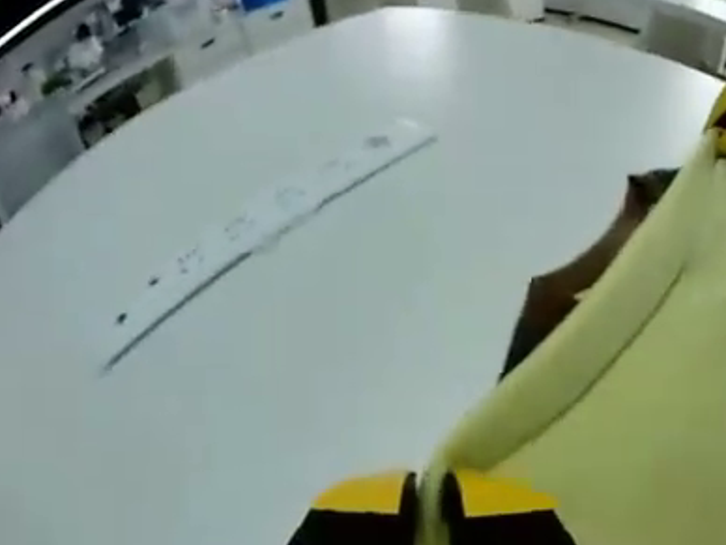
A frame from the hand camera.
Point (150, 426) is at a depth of 0.172 m.
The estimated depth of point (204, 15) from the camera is 1.617 m.
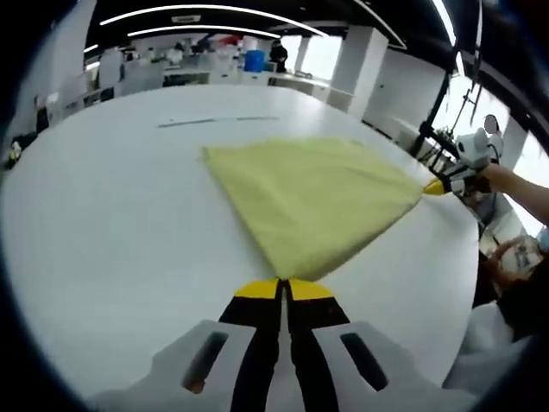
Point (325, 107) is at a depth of 0.701 m.
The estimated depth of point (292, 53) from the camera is 4.498 m.
